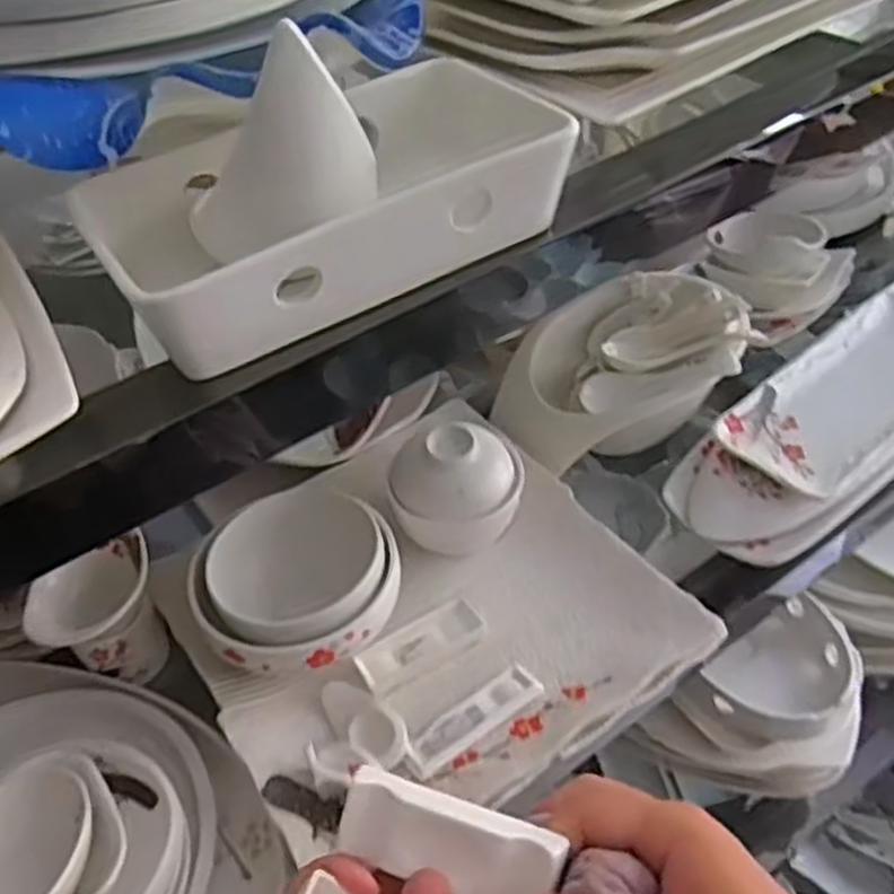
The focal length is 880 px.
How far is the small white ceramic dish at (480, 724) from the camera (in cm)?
60.8
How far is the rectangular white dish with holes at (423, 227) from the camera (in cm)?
46.8
